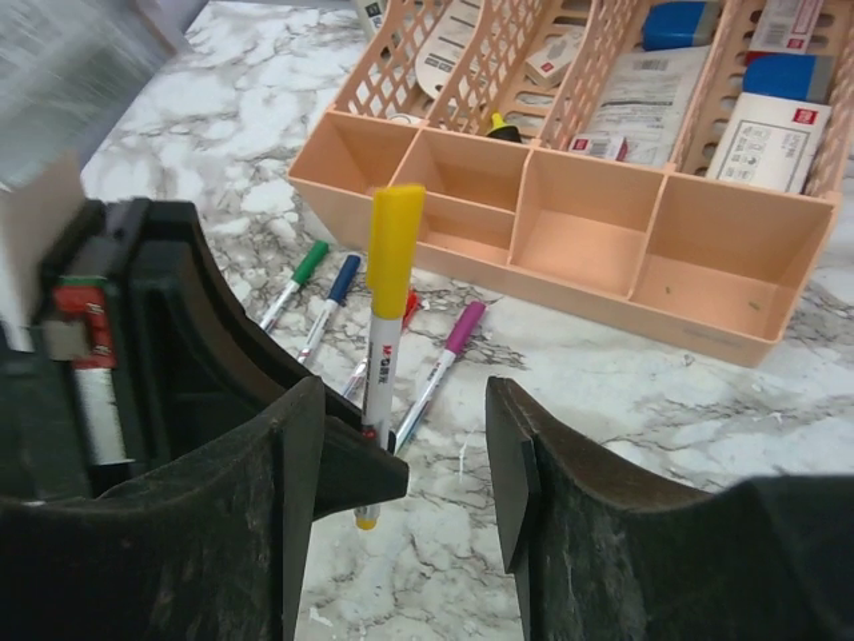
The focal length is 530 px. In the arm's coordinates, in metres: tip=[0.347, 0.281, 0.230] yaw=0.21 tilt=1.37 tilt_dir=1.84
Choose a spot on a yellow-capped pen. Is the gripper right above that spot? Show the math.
Yellow-capped pen: at (398, 206)
Where the gripper would land: (502, 501)
Offset right in the picture: about 0.005 m, after correcting for the viewing angle (in raw pixels, the point is left of the landing spot)
Offset up in the picture: about 0.043 m
Picture right, in the arm's axes = (cos(yaw), sin(yaw)) = (cos(0.21), sin(0.21)) = (0.978, 0.208)
Picture up, in the arm's axes = (-sin(yaw), cos(yaw)) = (-0.208, 0.978)
Move = offset right * picture right + offset up * picture up = 0.005 * (0.978, 0.208) + 0.043 * (-0.208, 0.978) = (-0.004, 0.043) m
New position = tip + move = (0.347, 0.281) + (-0.004, 0.043) = (0.343, 0.324) m
Length of the move = sqrt((-0.004)^2 + 0.043^2) = 0.043 m
Lined up (within 0.02 m)? 0.043 >= 0.02, so no
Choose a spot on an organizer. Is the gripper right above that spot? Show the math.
Organizer: at (669, 254)
Where the gripper would land: (502, 501)
Offset right in the picture: about 0.127 m
Offset up in the picture: about 0.151 m
Picture right, in the arm's axes = (cos(yaw), sin(yaw)) = (cos(0.21), sin(0.21)) = (0.978, 0.208)
Picture up, in the arm's axes = (-sin(yaw), cos(yaw)) = (-0.208, 0.978)
Move = offset right * picture right + offset up * picture up = 0.127 * (0.978, 0.208) + 0.151 * (-0.208, 0.978) = (0.093, 0.174) m
New position = tip + move = (0.347, 0.281) + (0.093, 0.174) = (0.440, 0.455) m
Length of the move = sqrt(0.093^2 + 0.174^2) = 0.197 m
Lined up (within 0.02 m)? 0.197 >= 0.02, so no
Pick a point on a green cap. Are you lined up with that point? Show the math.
Green cap: at (312, 259)
Where the gripper would land: (502, 501)
Offset right in the picture: about -0.140 m
Offset up in the picture: about 0.197 m
Picture right, in the arm's axes = (cos(yaw), sin(yaw)) = (cos(0.21), sin(0.21)) = (0.978, 0.208)
Picture up, in the arm's axes = (-sin(yaw), cos(yaw)) = (-0.208, 0.978)
Move = offset right * picture right + offset up * picture up = -0.140 * (0.978, 0.208) + 0.197 * (-0.208, 0.978) = (-0.178, 0.164) m
New position = tip + move = (0.347, 0.281) + (-0.178, 0.164) = (0.169, 0.445) m
Length of the move = sqrt((-0.178)^2 + 0.164^2) = 0.242 m
Lined up (within 0.02 m)? 0.242 >= 0.02, so no
